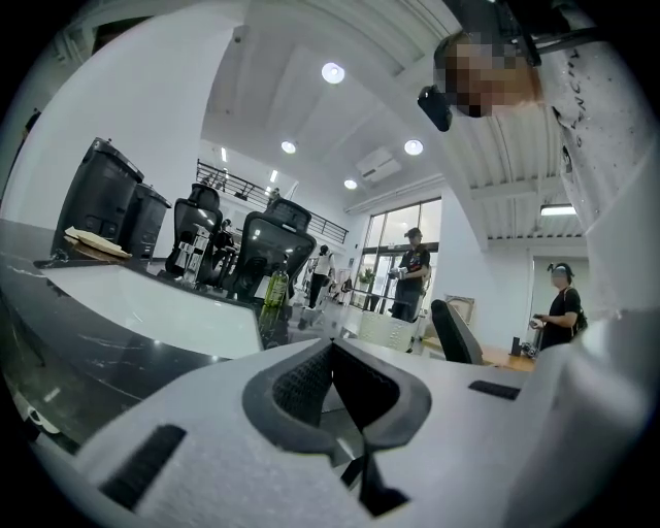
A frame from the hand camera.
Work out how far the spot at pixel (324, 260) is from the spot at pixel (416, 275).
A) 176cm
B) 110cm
A
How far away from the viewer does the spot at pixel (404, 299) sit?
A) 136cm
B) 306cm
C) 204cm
C
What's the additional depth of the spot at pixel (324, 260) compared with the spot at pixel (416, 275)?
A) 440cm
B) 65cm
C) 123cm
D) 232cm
C
